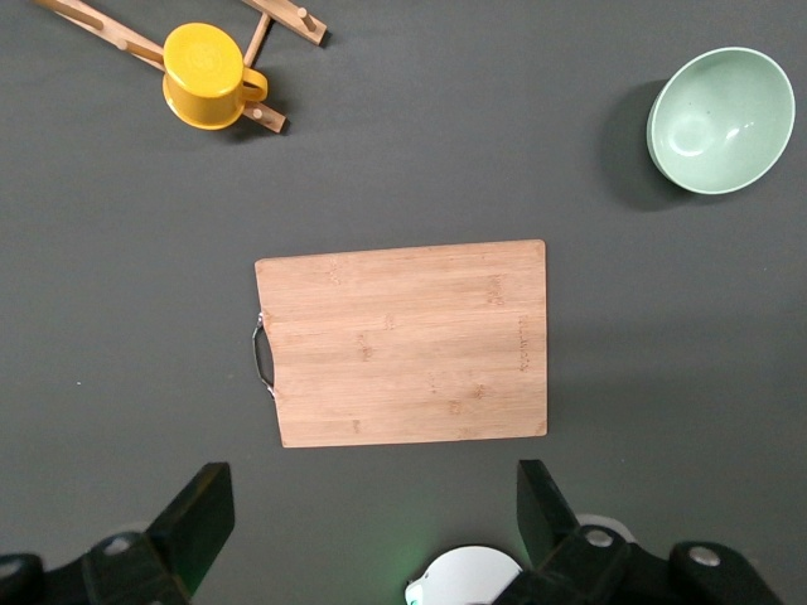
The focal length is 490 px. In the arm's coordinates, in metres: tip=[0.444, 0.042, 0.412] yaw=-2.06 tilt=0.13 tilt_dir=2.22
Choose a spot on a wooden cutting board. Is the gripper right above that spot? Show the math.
Wooden cutting board: at (405, 345)
Going straight down, the gripper lands at: (418, 289)
Gap right in the image ≈ -0.016 m
Gap up in the image ≈ -0.068 m
Image right, in the arm's axes = (cos(yaw), sin(yaw)) = (cos(-2.06), sin(-2.06)) = (-0.470, -0.883)
Image up, in the arm's axes = (-sin(yaw), cos(yaw)) = (0.883, -0.470)
Move = gap right × image right + gap up × image up = -0.016 × (-0.470, -0.883) + (-0.068) × (0.883, -0.470) = (-0.053, 0.046) m
New position = tip + move = (0.444, 0.042) + (-0.053, 0.046) = (0.391, 0.088) m
Distance to move = √((-0.053)² + 0.046²) = 0.070 m
Lined up (within 0.02 m)? 0.070 ≥ 0.02, so no
